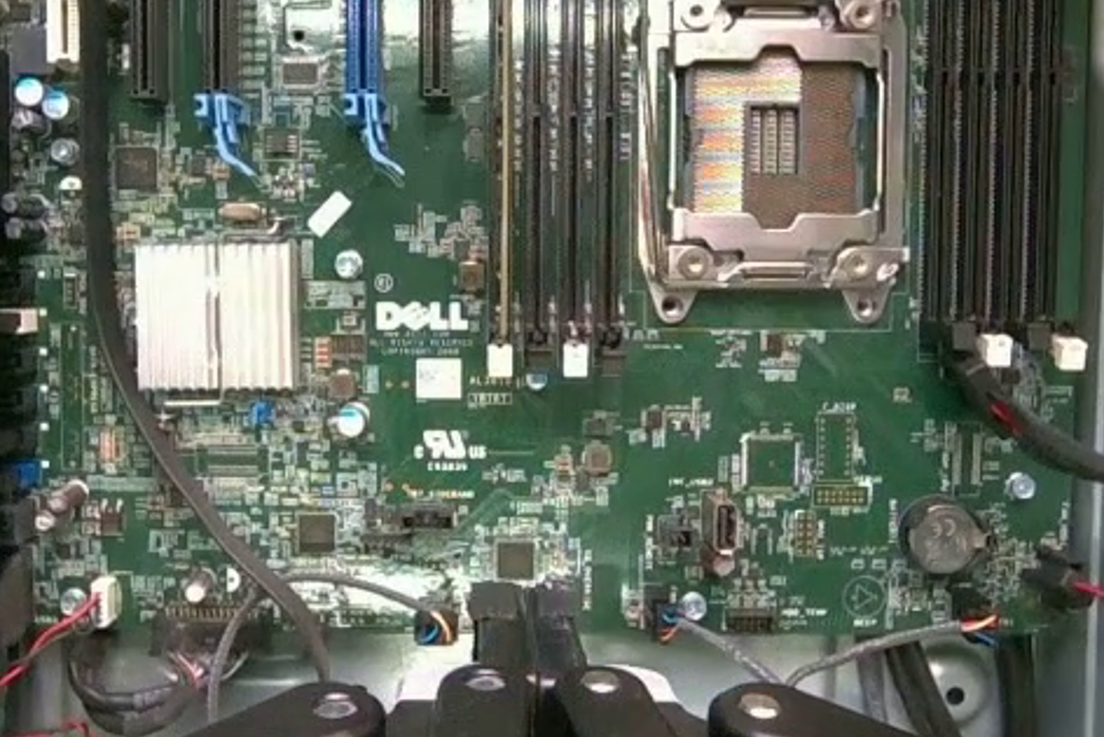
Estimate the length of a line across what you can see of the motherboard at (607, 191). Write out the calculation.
Real size ≈ 31.0 cm
Edges: (12, 191), (1079, 191)
Size in pixels = 1079 - 12 = 1067 px
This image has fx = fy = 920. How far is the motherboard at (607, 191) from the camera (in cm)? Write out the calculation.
Depth = focal length · real size / size in pixels = 920 · 31.0 / 1067 = 26.7 cm
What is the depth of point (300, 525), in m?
0.269
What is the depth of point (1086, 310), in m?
0.262
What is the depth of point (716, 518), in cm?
25.8
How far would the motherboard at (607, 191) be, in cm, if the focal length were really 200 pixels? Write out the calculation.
Depth = focal length · real size / size in pixels = 200 · 31.0 / 1067 = 5.8 cm
